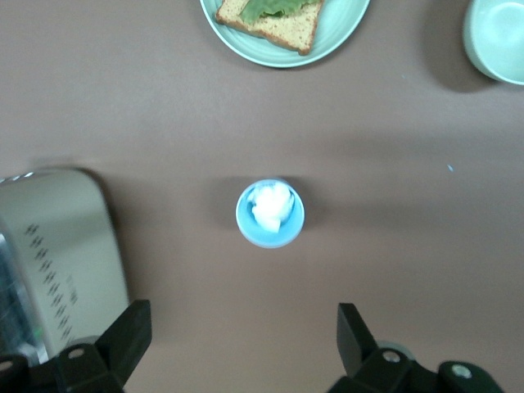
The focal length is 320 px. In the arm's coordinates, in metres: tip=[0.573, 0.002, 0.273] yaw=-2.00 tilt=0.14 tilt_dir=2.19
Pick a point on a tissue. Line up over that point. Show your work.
Tissue: at (272, 200)
Spot straight below the gripper: (269, 210)
Offset right in the picture ≈ 0.003 m
Offset up in the picture ≈ 0.012 m
Picture right, in the arm's axes = (cos(yaw), sin(yaw)) = (cos(-2.00), sin(-2.00)) = (-0.416, -0.909)
Picture up, in the arm's axes = (-sin(yaw), cos(yaw)) = (0.909, -0.416)
Move = offset right × picture right + offset up × picture up = 0.003 × (-0.416, -0.909) + 0.012 × (0.909, -0.416) = (0.010, -0.008) m
New position = tip + move = (0.573, 0.002) + (0.010, -0.008) = (0.583, -0.006) m
Length of the move = √(0.010² + (-0.008)²) = 0.013 m
Already lined up (within 0.02 m)? 0.013 < 0.02, so yes
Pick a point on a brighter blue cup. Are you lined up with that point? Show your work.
Brighter blue cup: at (263, 237)
Spot straight below the gripper: (269, 210)
Offset right in the picture ≈ -0.007 m
Offset up in the picture ≈ -0.031 m
Picture right, in the arm's axes = (cos(yaw), sin(yaw)) = (cos(-2.00), sin(-2.00)) = (-0.416, -0.909)
Picture up, in the arm's axes = (-sin(yaw), cos(yaw)) = (0.909, -0.416)
Move = offset right × picture right + offset up × picture up = -0.007 × (-0.416, -0.909) + (-0.031) × (0.909, -0.416) = (-0.025, 0.019) m
New position = tip + move = (0.573, 0.002) + (-0.025, 0.019) = (0.548, 0.021) m
Length of the move = √((-0.025)² + 0.019²) = 0.031 m
Lined up (within 0.02 m)? 0.031 ≥ 0.02, so no
